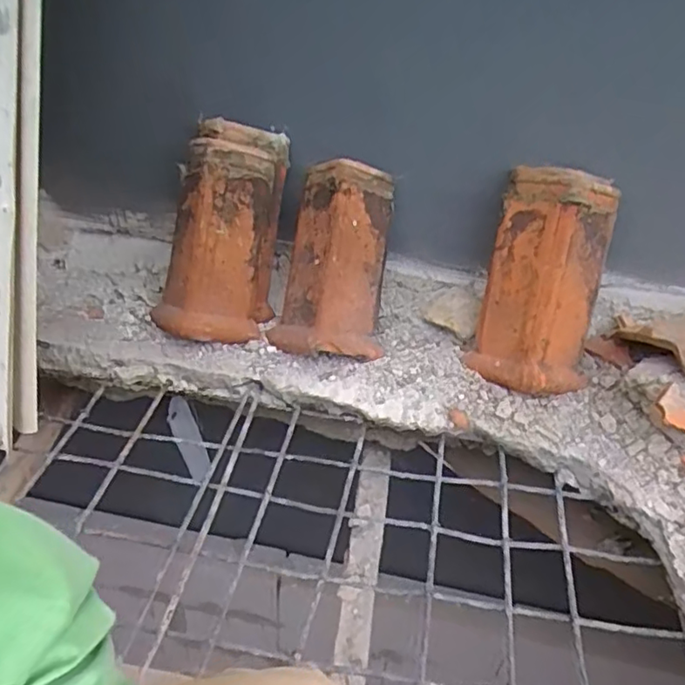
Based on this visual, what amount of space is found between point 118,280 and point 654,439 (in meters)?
0.913

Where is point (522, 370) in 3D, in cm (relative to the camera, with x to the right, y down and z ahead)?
(26.4, 4.2, 89.3)

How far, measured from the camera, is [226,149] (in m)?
0.932

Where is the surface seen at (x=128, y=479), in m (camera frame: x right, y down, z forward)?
(-0.296, 0.190, 0.843)

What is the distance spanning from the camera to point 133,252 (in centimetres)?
115.1

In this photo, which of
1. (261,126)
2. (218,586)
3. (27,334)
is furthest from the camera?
(261,126)

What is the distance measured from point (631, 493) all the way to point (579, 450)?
8.6 centimetres

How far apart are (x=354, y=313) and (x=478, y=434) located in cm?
26.7

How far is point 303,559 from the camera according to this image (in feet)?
2.536

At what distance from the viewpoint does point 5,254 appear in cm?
78.6

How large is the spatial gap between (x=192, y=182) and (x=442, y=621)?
42.54 inches

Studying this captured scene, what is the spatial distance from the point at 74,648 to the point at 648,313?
3.357 ft

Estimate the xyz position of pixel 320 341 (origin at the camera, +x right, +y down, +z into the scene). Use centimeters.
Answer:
(-3.4, -0.2, 93.1)

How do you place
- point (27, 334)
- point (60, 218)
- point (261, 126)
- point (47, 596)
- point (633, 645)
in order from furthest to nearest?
point (633, 645)
point (60, 218)
point (261, 126)
point (27, 334)
point (47, 596)

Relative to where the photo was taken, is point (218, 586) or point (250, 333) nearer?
point (218, 586)

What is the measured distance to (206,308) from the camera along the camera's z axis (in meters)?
0.962

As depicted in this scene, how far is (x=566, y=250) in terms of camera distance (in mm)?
866

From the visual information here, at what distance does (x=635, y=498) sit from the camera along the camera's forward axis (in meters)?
0.806

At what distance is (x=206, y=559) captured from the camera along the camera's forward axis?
2.528ft

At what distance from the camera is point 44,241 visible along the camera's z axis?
45.85 inches

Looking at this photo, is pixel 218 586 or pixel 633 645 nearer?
pixel 218 586

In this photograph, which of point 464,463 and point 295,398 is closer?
point 295,398

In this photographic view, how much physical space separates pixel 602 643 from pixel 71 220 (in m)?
1.438
